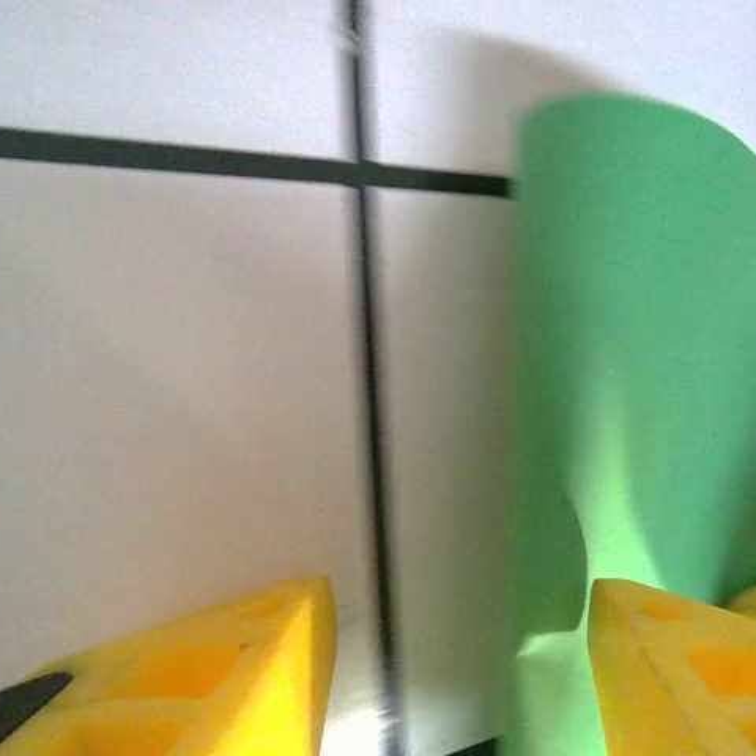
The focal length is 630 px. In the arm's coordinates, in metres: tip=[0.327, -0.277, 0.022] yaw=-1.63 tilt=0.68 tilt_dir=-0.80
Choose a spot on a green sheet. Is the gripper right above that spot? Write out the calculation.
Green sheet: pixel (662, 255)
Spot straight below the gripper: (423, 585)
Error right in the picture ~ 0.045 m
Error up in the picture ~ 0.059 m
Picture right, in the arm's axes = (cos(yaw), sin(yaw)) = (cos(-1.63), sin(-1.63)) = (-0.059, -0.998)
Picture up, in the arm's axes = (-sin(yaw), cos(yaw)) = (0.998, -0.059)
Move = error right * picture right + error up * picture up = 0.045 * (-0.059, -0.998) + 0.059 * (0.998, -0.059) = (0.056, -0.048) m
New position = tip + move = (0.327, -0.277) + (0.056, -0.048) = (0.383, -0.325) m
Length of the move = sqrt(0.056**2 + (-0.048)**2) = 0.074 m
Lined up (within 0.02 m)? 0.074 >= 0.02, so no
